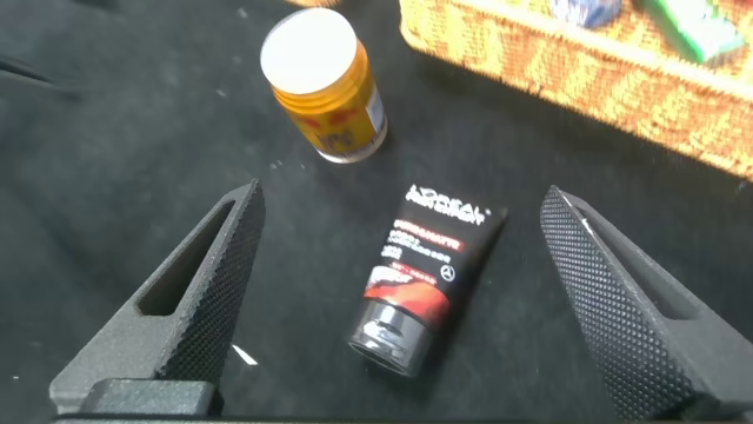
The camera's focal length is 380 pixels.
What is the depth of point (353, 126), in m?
0.261
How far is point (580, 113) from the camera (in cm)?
27.6
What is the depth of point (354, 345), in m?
0.227
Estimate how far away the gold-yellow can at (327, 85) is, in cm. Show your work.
Physical size ≈ 5.9 cm
Edges: (284, 107), (368, 65)
Size in the image = sqrt((368 - 284)^2 + (107 - 65)^2) = 94 px
Depth = focal length * physical size / size in the image = 380 * 5.9 / 94 = 23.9 cm
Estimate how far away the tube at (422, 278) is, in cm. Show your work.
Physical size ≈ 5.6 cm
Edges: (381, 260), (462, 296)
Size in the image = sqrt((462 - 381)^2 + (296 - 260)^2) = 89 px
Depth = focal length * physical size / size in the image = 380 * 5.6 / 89 = 23.9 cm
